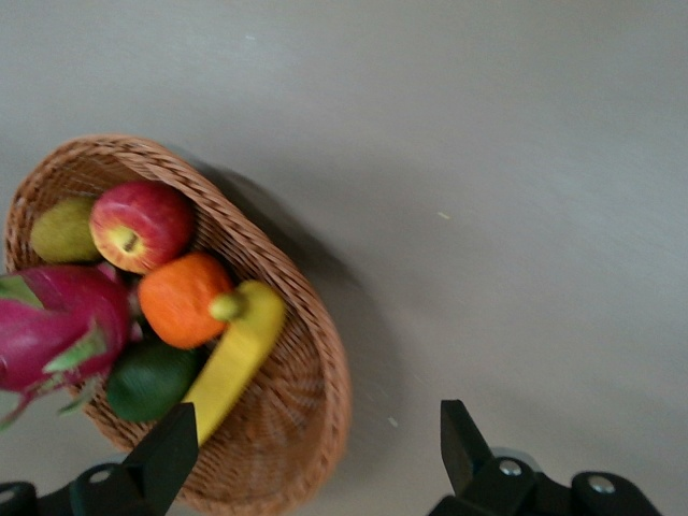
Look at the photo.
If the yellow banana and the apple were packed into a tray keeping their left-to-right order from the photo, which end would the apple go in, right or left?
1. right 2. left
2
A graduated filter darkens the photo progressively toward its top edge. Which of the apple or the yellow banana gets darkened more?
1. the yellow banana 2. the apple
2
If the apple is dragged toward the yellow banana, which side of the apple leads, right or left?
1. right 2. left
1
